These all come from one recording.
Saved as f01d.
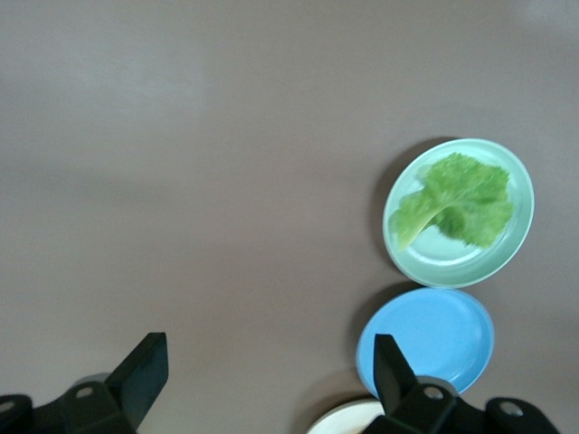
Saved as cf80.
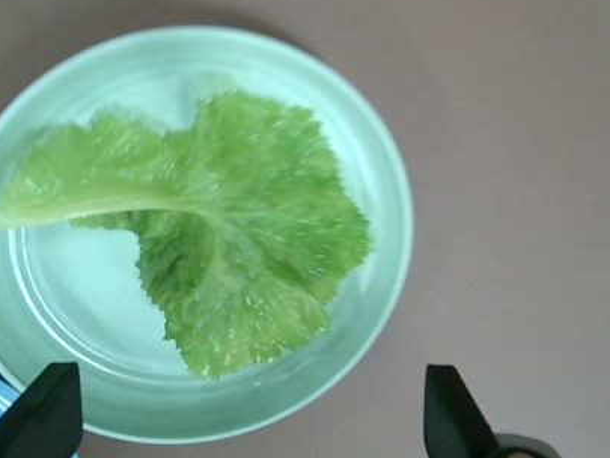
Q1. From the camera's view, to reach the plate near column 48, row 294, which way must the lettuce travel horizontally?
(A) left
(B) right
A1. A

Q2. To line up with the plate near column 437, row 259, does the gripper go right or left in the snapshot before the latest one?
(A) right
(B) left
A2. A

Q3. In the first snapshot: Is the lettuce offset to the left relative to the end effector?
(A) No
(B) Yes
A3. A

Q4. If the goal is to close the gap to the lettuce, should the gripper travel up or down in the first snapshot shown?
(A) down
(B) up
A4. B

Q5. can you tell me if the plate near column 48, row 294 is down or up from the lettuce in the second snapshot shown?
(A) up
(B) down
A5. B

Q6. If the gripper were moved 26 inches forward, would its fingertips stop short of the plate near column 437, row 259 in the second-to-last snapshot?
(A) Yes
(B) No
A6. B

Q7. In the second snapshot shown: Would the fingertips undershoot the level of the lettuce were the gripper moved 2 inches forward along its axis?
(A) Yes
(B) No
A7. A

